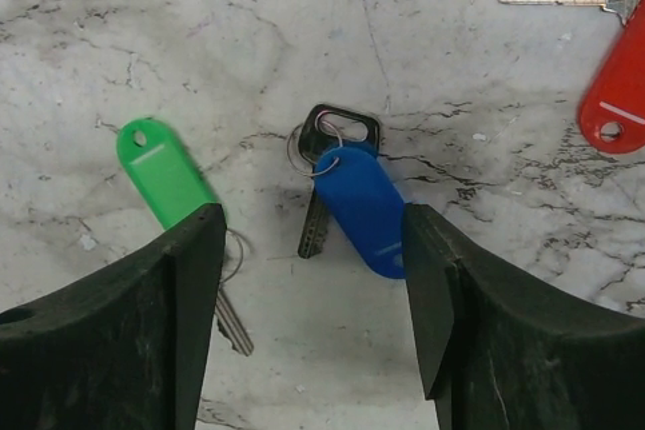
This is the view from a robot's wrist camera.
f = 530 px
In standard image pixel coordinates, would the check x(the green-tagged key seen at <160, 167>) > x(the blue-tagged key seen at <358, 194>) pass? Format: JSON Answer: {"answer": "no"}
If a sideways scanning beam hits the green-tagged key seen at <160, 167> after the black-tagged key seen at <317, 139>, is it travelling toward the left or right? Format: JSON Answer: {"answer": "left"}
